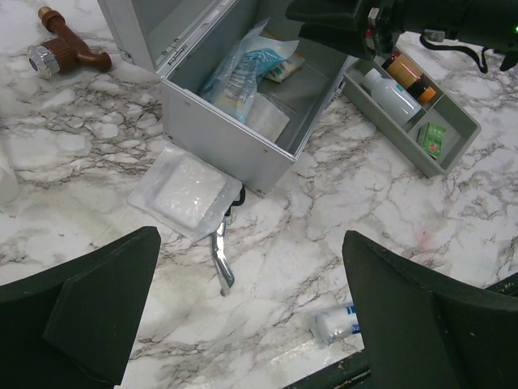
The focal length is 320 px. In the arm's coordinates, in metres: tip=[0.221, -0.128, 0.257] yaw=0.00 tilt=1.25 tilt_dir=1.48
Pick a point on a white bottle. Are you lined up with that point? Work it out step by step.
White bottle: at (401, 107)
Going straight down, the gripper lands at: (203, 287)
Gap right in the image ≈ 0.288 m
Gap up in the image ≈ 0.273 m
Image right, in the arm's axes = (cos(yaw), sin(yaw)) = (cos(0.00), sin(0.00)) = (1.000, 0.000)
Image up, in the arm's axes = (-sin(yaw), cos(yaw)) = (0.000, 1.000)
Move = gap right × image right + gap up × image up = 0.288 × (1.000, 0.000) + 0.273 × (0.000, 1.000) = (0.288, 0.273) m
Goal = tip + move = (0.221, -0.128) + (0.288, 0.273) = (0.509, 0.145) m
Distance to move = √(0.288² + 0.273²) = 0.397 m
Lined up (within 0.02 m)? 0.397 ≥ 0.02, so no
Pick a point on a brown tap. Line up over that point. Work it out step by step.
Brown tap: at (61, 54)
Going straight down, the gripper lands at: (203, 287)
Gap right in the image ≈ -0.192 m
Gap up in the image ≈ 0.269 m
Image right, in the arm's axes = (cos(yaw), sin(yaw)) = (cos(0.00), sin(0.00)) = (1.000, 0.000)
Image up, in the arm's axes = (-sin(yaw), cos(yaw)) = (0.000, 1.000)
Move = gap right × image right + gap up × image up = -0.192 × (1.000, 0.000) + 0.269 × (0.000, 1.000) = (-0.192, 0.269) m
Goal = tip + move = (0.221, -0.128) + (-0.192, 0.269) = (0.029, 0.141) m
Distance to move = √((-0.192)² + 0.269²) = 0.330 m
Lined up before moving (within 0.02 m)? 0.330 ≥ 0.02, so no
